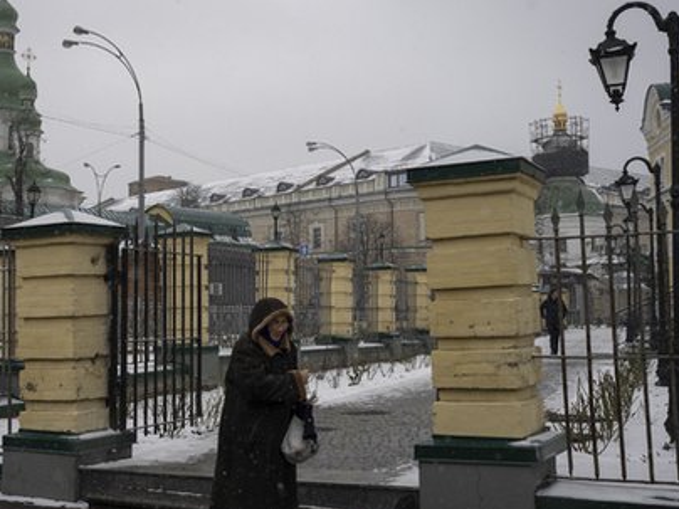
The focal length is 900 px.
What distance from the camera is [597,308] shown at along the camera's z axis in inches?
1799

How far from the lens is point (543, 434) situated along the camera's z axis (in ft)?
21.8

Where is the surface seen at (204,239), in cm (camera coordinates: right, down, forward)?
(-231, -26, 1516)

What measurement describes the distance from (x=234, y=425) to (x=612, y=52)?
614 cm

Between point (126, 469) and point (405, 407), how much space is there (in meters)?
6.26

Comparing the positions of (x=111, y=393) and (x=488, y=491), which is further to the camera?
(x=111, y=393)

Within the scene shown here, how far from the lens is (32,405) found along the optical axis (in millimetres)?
7981

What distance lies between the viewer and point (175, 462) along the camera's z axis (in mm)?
8263

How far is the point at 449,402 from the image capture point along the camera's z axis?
648 centimetres

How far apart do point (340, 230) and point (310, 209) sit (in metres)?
3.44

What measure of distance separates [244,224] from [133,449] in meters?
43.3

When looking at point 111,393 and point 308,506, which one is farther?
point 111,393

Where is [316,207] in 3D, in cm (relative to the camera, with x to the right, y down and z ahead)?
(-185, -380, 7238)

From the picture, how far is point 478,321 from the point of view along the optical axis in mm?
6387

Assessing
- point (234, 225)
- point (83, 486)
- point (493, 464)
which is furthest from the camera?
point (234, 225)

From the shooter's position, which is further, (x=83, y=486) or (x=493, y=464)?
(x=83, y=486)

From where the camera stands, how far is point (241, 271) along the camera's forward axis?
1921 centimetres

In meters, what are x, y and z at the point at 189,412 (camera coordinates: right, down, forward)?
(-1.90, 1.99, 11.21)

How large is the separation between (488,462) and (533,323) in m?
1.07

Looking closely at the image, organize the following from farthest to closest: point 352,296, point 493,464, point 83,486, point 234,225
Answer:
point 234,225 → point 352,296 → point 83,486 → point 493,464

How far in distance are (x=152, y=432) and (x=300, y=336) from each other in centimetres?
928

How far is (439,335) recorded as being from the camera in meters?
6.48

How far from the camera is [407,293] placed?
24.3m
